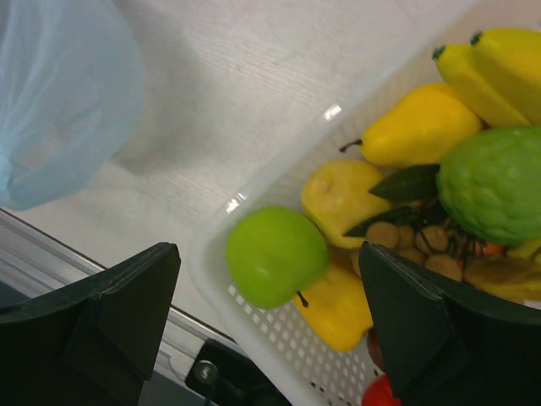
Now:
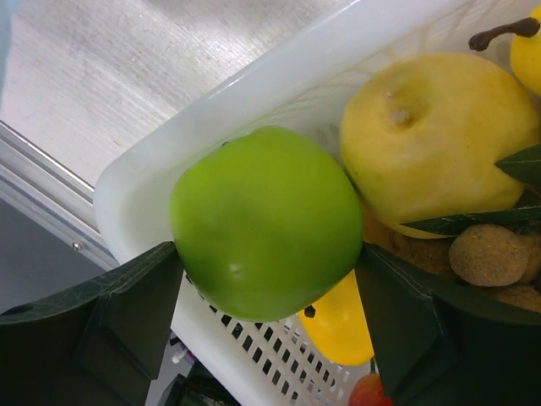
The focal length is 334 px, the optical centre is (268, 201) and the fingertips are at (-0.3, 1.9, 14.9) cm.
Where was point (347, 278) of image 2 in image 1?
[322, 278]
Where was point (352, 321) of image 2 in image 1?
[345, 314]
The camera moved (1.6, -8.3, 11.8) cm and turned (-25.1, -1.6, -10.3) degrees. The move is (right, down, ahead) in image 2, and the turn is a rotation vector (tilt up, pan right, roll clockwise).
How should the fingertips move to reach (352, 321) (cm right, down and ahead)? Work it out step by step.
Same point in image 1: (345, 314)
Lens distortion: small
Without the rotation = (345, 314) rotated by (25.1, 1.6, 10.3) degrees = (343, 177)
Shift in y = 177 - 321 = -144 px
Pixels from centre = 177 - 201 = -24 px
Depth = (focal length * move down - pixels from centre * move ahead) / shift = (334 * (-8.3) - (-24) * 11.8) / (-144) = (-2772.2 - (-283.2)) / (-144) = -2489 / (-144) = 17.3 cm
Right of the camera = (x - centre x) * depth / focal length = (352 - 268) * 17.3 / 334 = 4.4 cm
Down from the camera = (y - centre y) * depth / focal length = (321 - 201) * 17.3 / 334 = 6.2 cm
From the fingertips = (right, down, depth) - fingertips = (4.4, 6.2, 17.3) - (-0.3, 1.9, 14.9) = (4.7, 4.3, 2.4) cm
Would closing now pinch that exact spot? no
